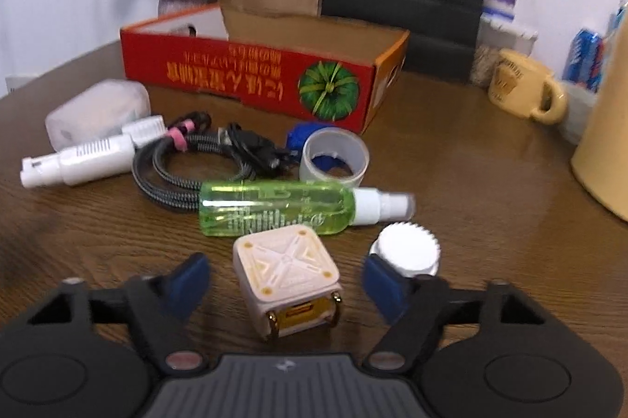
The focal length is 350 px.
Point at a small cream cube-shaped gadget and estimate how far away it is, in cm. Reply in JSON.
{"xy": [287, 273], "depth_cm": 14.6}
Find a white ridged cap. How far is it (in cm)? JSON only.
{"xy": [406, 245], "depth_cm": 18.4}
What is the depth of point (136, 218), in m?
0.212
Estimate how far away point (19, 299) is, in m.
0.147
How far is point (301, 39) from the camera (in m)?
0.521
